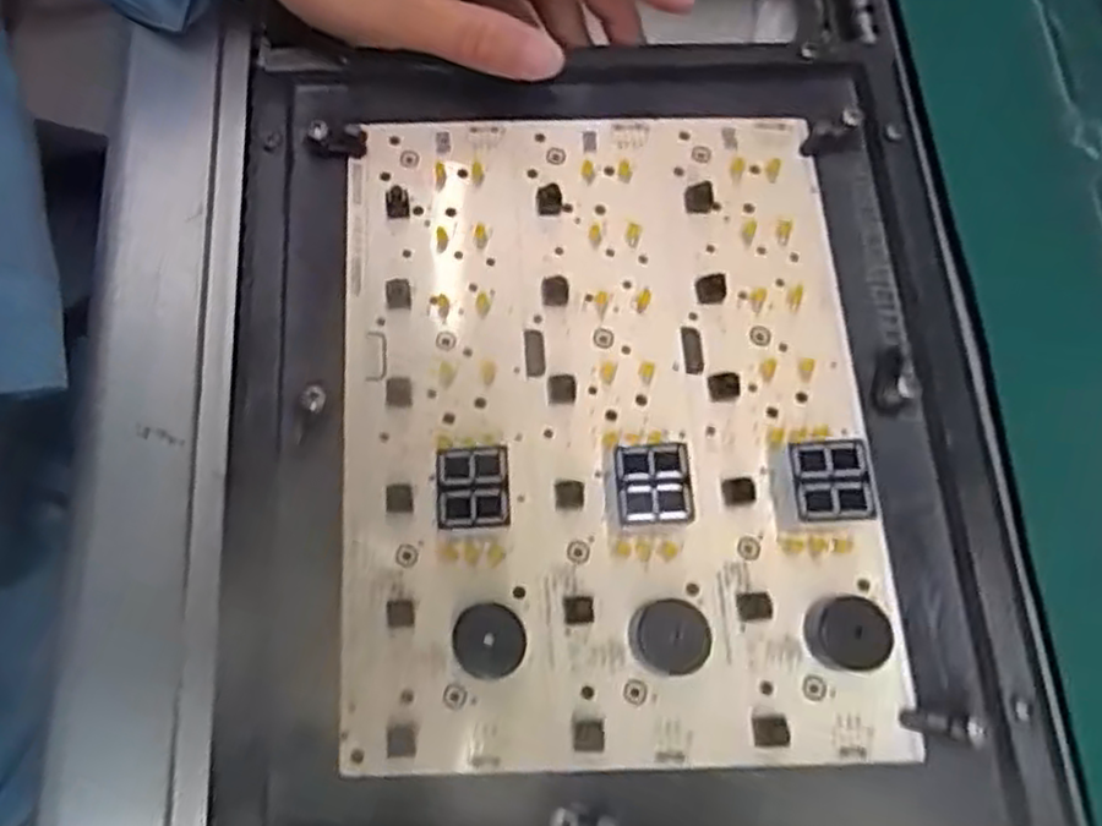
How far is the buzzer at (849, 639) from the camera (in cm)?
25.9
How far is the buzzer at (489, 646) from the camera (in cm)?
25.7
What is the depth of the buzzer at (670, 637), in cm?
25.7
